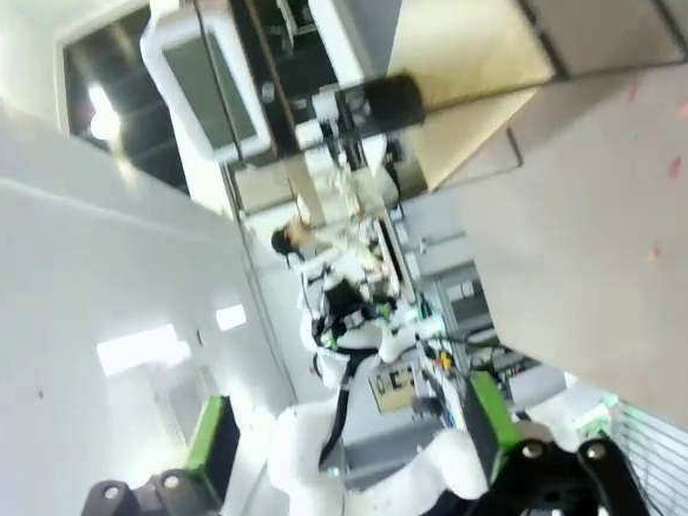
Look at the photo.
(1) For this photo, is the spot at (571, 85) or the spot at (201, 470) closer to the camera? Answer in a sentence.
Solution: Checking the spot at (571, 85) against the spot at (201, 470), the one with less depth is the spot at (201, 470).
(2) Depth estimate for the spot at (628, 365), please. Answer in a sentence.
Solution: From the viewpoint of this photo, the spot at (628, 365) is 0.47 m away.
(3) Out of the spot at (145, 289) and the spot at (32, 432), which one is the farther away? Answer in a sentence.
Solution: Looking at the spot at (145, 289) and the spot at (32, 432), the one further back is the spot at (145, 289).
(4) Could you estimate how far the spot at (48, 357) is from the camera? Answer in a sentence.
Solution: The camera is separated from the spot at (48, 357) by 1.73 m.
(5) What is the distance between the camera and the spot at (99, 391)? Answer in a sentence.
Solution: The camera is separated from the spot at (99, 391) by 2.04 m.
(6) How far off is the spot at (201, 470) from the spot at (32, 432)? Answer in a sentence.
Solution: Taking depth into account, the spot at (32, 432) and the spot at (201, 470) are 2.06 m apart.
